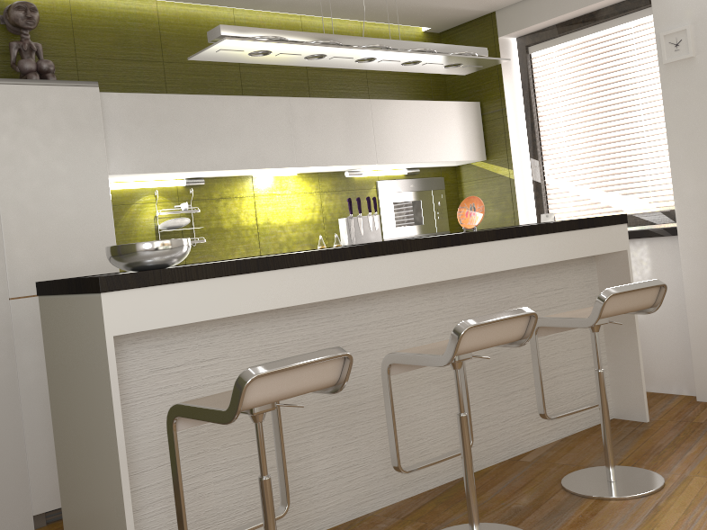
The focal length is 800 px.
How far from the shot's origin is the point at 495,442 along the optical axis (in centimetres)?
392

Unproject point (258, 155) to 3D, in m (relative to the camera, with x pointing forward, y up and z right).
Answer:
(4.65, 0.64, -0.56)

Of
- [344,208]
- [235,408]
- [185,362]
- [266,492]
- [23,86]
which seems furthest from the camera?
[344,208]

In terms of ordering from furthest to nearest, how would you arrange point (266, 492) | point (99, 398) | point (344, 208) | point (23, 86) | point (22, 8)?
point (344, 208)
point (22, 8)
point (23, 86)
point (99, 398)
point (266, 492)

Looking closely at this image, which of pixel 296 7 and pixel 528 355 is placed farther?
pixel 296 7

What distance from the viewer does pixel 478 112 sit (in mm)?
5845

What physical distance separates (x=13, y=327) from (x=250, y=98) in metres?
1.86

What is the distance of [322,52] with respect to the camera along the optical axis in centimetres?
345

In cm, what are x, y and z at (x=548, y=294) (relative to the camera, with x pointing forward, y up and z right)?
(423, -16, 103)

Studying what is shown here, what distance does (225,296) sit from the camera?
2.81m

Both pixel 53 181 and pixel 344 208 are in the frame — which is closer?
pixel 53 181

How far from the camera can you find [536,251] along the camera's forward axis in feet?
12.7

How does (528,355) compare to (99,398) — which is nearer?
(99,398)

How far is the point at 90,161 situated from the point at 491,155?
3.04m

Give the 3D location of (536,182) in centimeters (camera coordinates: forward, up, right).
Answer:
(575, 60, 132)

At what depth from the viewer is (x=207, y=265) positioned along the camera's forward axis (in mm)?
2761

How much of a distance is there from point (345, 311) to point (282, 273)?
0.52 meters

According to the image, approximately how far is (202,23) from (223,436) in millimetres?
2835

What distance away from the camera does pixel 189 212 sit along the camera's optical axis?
186 inches

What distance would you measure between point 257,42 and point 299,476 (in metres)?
1.74

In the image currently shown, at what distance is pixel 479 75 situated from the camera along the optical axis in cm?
585

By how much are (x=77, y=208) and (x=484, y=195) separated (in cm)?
313

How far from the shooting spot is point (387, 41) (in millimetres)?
3711
